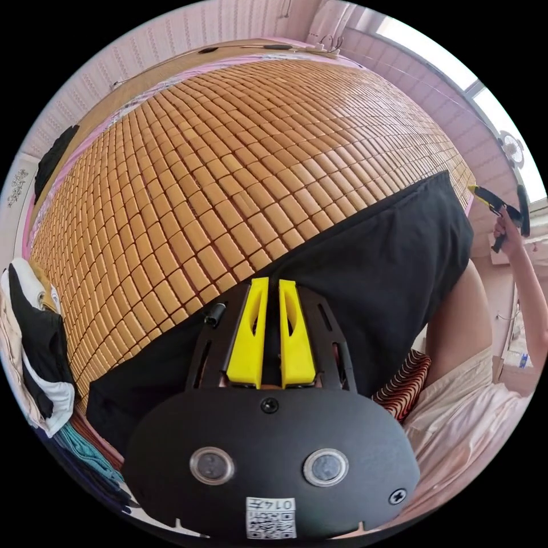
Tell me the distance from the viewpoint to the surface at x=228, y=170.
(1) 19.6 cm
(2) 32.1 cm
1
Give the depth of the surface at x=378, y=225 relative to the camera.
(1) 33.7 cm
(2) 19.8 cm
2
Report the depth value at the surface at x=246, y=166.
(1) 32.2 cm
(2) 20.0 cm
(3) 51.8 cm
2
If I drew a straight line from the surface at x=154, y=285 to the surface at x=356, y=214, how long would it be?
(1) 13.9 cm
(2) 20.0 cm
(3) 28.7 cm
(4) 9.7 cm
3
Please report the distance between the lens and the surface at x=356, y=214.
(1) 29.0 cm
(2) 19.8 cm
2
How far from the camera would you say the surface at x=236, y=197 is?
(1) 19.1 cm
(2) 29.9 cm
1
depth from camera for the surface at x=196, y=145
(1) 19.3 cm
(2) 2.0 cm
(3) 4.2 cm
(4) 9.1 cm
1
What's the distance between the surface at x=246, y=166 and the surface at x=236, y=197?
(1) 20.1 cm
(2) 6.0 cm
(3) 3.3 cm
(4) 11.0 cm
2
